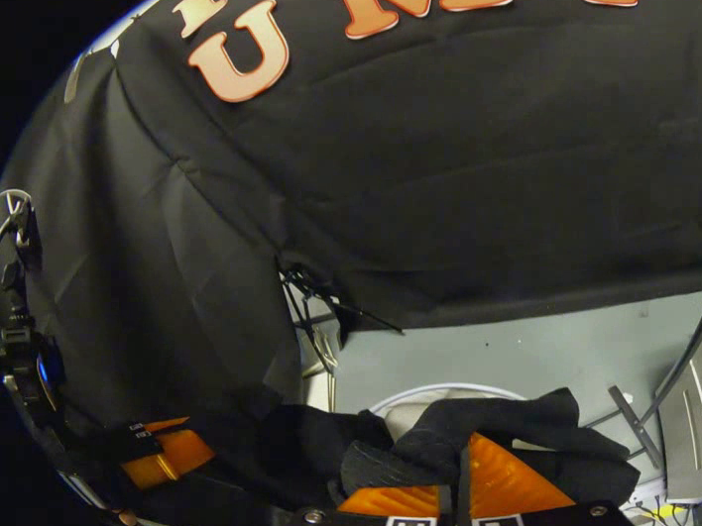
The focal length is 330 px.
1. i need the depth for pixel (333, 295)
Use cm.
120.3 centimetres
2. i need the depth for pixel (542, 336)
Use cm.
91.3 centimetres
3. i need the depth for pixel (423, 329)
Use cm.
120.7 centimetres
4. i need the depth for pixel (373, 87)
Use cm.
66.0 centimetres
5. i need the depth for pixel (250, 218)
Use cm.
106.2 centimetres
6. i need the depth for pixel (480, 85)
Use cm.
57.4 centimetres
